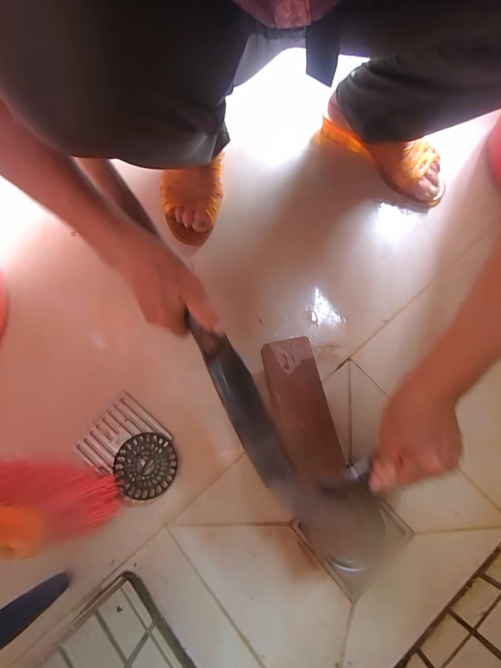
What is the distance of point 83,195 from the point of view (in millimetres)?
274

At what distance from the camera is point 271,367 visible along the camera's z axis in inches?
13.77

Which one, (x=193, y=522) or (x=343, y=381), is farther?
(x=343, y=381)

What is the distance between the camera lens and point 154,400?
16.14 inches

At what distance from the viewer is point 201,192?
18.11 inches

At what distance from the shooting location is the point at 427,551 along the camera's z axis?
35.9 cm

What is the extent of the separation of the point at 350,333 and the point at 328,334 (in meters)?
0.03

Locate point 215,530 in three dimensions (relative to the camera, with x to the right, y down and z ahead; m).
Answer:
(-0.039, 0.219, 0.364)

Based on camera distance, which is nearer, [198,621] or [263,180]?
[198,621]

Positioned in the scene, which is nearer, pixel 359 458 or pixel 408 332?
pixel 359 458

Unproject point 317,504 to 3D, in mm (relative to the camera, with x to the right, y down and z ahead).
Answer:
(62, 158, 303)

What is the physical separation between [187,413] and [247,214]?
303mm

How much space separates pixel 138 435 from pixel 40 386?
0.15m

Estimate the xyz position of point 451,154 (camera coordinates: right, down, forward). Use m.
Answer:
(0.369, -0.328, 0.606)

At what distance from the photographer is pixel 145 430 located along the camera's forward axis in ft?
1.29

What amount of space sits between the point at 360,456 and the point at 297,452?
10.7cm

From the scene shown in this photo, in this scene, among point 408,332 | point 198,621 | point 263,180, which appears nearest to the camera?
point 198,621

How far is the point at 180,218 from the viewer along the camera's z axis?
18.47 inches

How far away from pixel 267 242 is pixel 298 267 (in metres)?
0.06

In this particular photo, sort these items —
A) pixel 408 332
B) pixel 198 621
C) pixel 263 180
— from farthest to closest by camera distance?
pixel 263 180
pixel 408 332
pixel 198 621

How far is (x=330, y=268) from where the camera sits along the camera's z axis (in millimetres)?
462

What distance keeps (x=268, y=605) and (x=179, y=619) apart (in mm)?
94

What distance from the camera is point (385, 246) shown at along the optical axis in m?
0.47
